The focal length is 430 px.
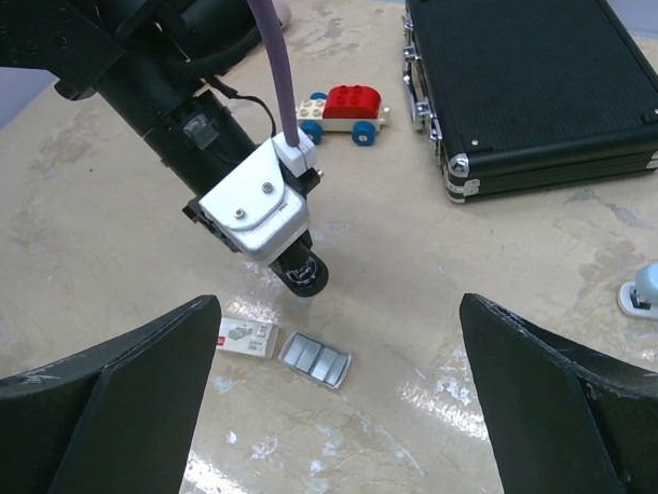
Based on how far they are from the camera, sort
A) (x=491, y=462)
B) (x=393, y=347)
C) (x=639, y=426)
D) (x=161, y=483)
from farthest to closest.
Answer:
1. (x=393, y=347)
2. (x=491, y=462)
3. (x=161, y=483)
4. (x=639, y=426)

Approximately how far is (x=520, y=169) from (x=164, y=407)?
36.5 cm

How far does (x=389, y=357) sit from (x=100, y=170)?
0.45 metres

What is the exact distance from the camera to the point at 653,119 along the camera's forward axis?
35.4 cm

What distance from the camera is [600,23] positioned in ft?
1.40

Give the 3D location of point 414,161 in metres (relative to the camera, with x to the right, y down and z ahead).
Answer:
(0.094, -0.094, 0.464)

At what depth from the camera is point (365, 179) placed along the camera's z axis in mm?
465

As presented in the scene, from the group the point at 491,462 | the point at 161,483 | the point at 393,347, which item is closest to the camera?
the point at 161,483

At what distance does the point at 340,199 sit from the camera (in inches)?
18.08

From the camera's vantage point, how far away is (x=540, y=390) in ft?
0.29

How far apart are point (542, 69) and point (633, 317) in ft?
0.81

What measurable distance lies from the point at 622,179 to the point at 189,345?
440 millimetres

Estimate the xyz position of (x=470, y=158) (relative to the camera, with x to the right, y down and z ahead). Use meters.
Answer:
(0.127, -0.080, 0.376)

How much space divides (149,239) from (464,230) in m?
0.34

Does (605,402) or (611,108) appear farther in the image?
(611,108)

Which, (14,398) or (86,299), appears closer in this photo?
(14,398)

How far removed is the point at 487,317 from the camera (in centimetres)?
12.2

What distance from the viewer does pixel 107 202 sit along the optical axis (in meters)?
0.53

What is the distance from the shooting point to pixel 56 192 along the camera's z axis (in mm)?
556

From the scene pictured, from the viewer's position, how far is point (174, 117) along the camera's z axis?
0.861ft

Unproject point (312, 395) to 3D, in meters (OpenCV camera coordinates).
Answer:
(-0.014, 0.127, 0.363)

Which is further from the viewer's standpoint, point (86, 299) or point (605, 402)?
point (86, 299)

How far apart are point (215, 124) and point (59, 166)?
0.42m
